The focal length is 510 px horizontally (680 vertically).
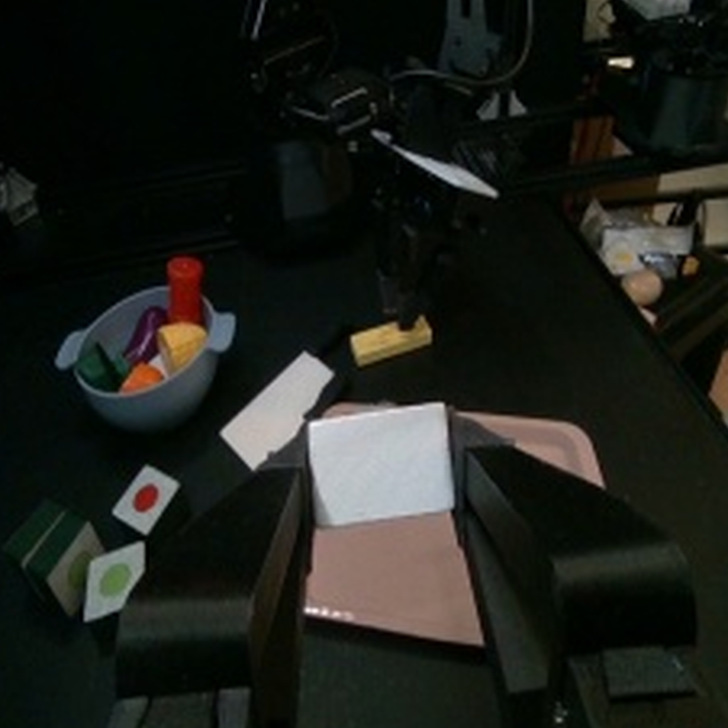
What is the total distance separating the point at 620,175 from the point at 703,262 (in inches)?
9.33

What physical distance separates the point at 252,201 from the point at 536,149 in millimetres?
437

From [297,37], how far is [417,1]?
40.1cm

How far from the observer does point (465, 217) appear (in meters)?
0.390

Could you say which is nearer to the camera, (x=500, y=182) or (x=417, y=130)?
(x=417, y=130)

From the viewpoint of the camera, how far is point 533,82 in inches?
31.13

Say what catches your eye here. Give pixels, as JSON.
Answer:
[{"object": "pink tray", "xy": [394, 578]}, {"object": "tan strip", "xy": [391, 343]}]

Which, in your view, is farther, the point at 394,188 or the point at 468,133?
the point at 468,133

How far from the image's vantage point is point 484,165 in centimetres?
68.5

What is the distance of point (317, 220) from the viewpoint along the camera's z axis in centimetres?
63.0

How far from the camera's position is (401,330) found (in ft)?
1.646

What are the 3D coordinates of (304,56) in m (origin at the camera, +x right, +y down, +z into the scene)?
(-0.054, -0.211, 0.460)

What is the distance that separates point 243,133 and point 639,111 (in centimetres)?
57.3

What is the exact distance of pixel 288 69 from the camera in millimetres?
455

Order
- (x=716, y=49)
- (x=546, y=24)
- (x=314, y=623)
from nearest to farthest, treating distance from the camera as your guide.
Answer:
(x=314, y=623)
(x=716, y=49)
(x=546, y=24)

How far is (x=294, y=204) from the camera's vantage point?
62.7 centimetres

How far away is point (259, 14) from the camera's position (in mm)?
451

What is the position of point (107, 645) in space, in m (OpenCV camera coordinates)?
(-0.176, 0.146, 0.347)
